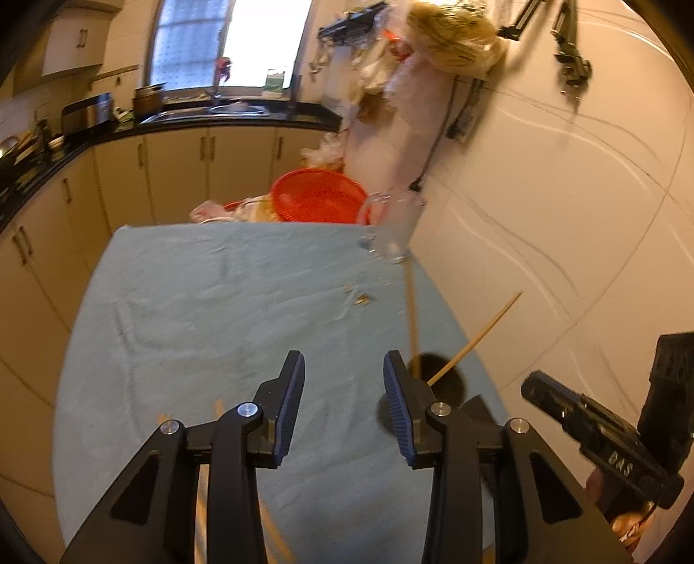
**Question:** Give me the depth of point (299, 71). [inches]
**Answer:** approx. 54.6 inches

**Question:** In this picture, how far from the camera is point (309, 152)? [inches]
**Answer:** approx. 47.3 inches

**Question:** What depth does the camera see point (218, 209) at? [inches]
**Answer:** approx. 33.2 inches

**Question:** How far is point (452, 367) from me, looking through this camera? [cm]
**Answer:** approx. 28.7 centimetres

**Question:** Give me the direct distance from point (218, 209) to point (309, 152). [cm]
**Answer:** approx. 59.0 centimetres

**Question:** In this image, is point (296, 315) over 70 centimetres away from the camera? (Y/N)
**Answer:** N

